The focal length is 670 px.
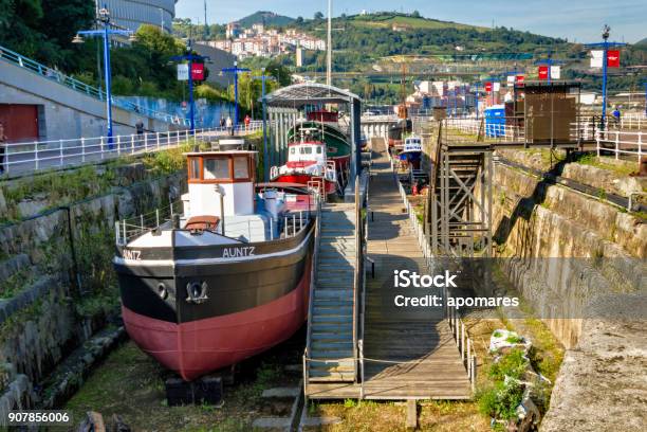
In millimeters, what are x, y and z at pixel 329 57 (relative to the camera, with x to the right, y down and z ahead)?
(426, -11571, 48969)

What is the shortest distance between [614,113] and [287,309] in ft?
91.4

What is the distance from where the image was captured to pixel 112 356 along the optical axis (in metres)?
16.7

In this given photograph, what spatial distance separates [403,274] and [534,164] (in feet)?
24.9

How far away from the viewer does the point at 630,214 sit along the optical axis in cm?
1392

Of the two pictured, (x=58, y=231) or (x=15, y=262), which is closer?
(x=15, y=262)

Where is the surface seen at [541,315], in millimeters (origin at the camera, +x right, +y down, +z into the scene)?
(5411, 2450, 16578)

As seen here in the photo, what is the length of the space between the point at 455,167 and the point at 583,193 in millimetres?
7672

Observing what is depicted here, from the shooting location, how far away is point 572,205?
17.7 meters

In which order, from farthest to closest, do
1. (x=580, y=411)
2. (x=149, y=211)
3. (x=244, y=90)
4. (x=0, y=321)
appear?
1. (x=244, y=90)
2. (x=149, y=211)
3. (x=0, y=321)
4. (x=580, y=411)

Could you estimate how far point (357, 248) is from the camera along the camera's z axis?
1611cm

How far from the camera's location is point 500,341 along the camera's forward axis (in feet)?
47.4

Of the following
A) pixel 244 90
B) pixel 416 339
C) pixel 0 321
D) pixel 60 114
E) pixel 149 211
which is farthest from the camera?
pixel 244 90

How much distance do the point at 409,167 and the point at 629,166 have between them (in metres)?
35.2

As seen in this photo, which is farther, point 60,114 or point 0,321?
point 60,114

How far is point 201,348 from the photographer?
14008 millimetres

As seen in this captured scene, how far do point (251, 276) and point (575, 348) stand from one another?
8584 mm

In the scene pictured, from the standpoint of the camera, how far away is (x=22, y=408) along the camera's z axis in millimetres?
11945

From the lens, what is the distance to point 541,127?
20953 millimetres

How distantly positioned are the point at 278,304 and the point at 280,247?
1.45m

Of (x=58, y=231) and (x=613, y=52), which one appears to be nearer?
(x=58, y=231)

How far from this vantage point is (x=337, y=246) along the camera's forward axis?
60.7 feet

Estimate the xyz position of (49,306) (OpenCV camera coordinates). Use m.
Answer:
(-6.17, 2.03, 15.03)
